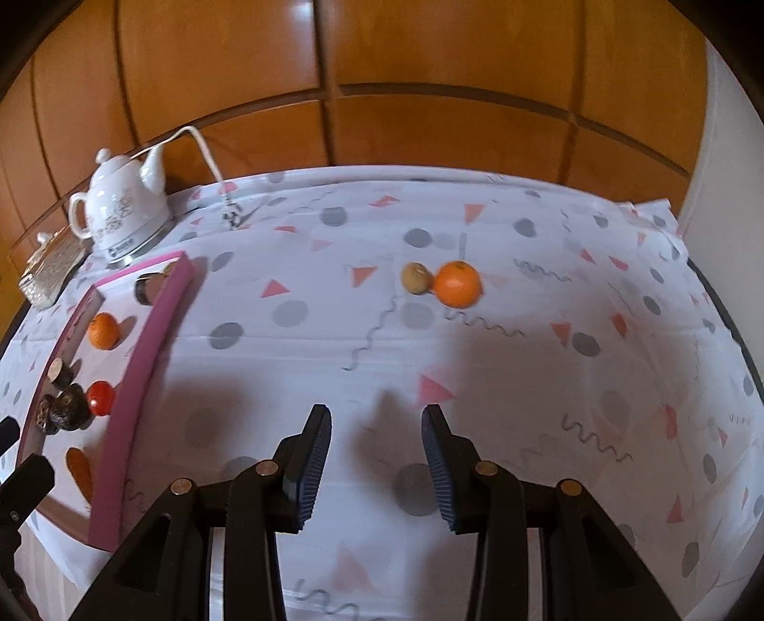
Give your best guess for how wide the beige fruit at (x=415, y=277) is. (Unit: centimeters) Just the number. 2.9
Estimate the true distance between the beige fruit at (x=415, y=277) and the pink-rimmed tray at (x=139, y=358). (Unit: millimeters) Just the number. 242
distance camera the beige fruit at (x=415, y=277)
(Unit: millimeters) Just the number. 244
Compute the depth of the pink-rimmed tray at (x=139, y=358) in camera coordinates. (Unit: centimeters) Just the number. 17.9
